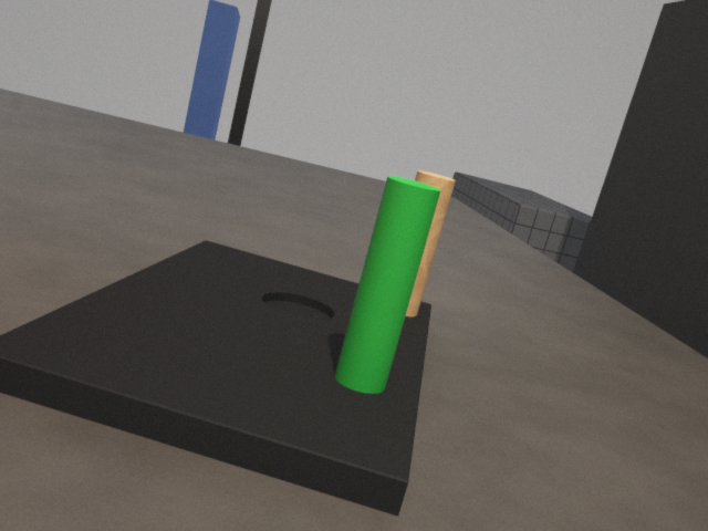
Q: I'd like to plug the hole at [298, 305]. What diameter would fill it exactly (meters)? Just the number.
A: 0.032
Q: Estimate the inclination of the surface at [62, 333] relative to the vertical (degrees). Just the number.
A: 90
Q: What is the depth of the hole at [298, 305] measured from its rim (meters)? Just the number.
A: 0.004
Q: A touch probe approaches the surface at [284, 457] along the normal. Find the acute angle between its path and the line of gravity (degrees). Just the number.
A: 90
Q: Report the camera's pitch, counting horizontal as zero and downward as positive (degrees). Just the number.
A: 13
